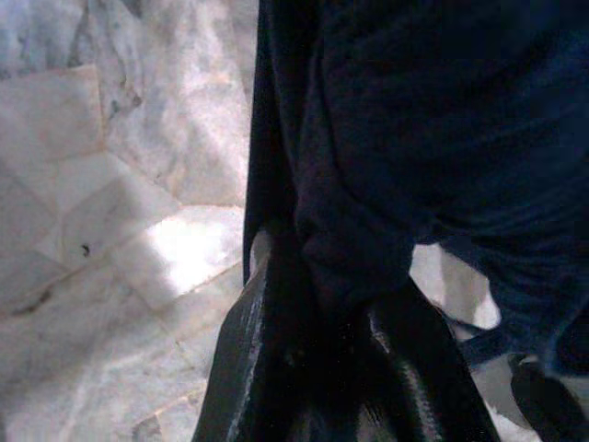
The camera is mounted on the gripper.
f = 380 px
| camera depth of point 188,223 (centimeters) | 74.2 |
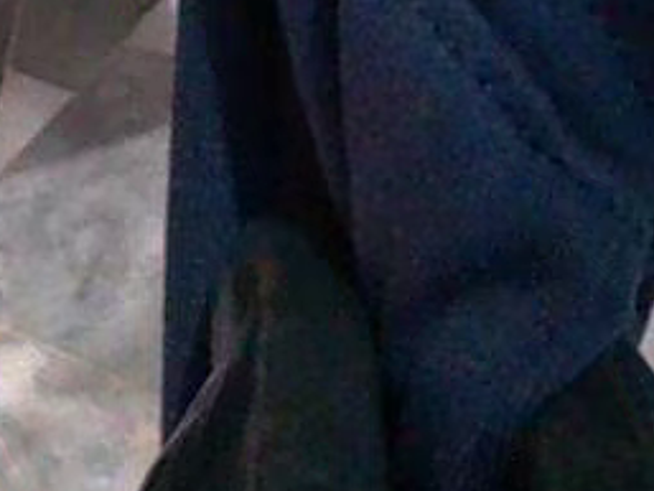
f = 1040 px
| camera depth of point 385,179 (centimeters) | 7.1 |
